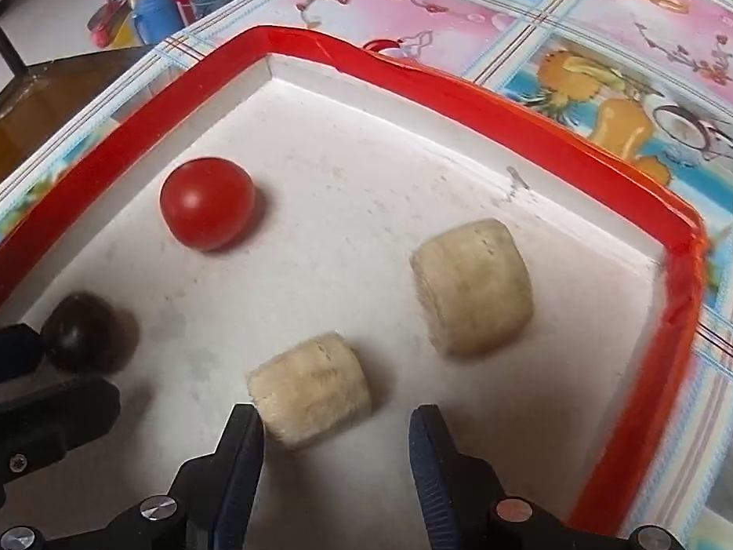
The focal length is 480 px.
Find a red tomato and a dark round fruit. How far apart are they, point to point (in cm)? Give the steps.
Red tomato: at (207, 205), depth ≈ 14.6 cm
Dark round fruit: at (84, 330), depth ≈ 13.2 cm
Gap across the image ≈ 5.3 cm
Depth gap = 14.6 - 13.2 = 1.4 cm
Straight-line distance = sqrt(gap across the image^2 + depth gap^2) = sqrt(5.3^2 + 1.4^2) = 5.5 cm
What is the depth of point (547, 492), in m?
0.114
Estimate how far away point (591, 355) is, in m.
0.130
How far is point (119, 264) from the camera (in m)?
0.168
